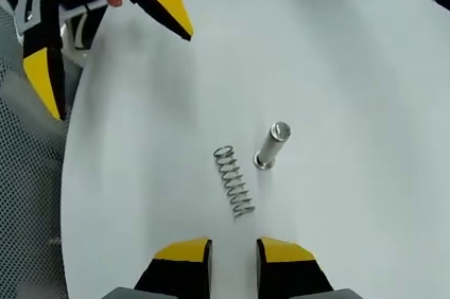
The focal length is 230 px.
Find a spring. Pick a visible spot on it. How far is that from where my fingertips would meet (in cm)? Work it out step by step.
Where the fingertips would meet: pixel (232, 245), depth ≈ 12.5 cm
Spring: pixel (236, 179), depth ≈ 16.8 cm
Forward = object depth − fingertip depth = 16.8 − 12.5 = 4.3 cm
Right of the fingertips ≈ 0.4 cm
Down from the fingertips ≈ -3.4 cm
Total distance = √(forward² + right² + down²) = √(4.3² + 0.4² + (-3.4)²) = 5.5 cm
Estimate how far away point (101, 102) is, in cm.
19.5
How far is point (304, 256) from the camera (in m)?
0.082
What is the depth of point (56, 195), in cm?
20.0
